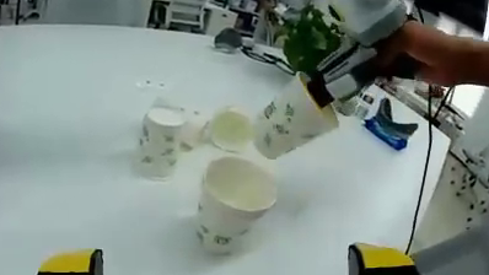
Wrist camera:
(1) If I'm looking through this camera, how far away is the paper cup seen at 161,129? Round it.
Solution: 12 inches
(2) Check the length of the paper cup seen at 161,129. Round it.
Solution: 4 inches
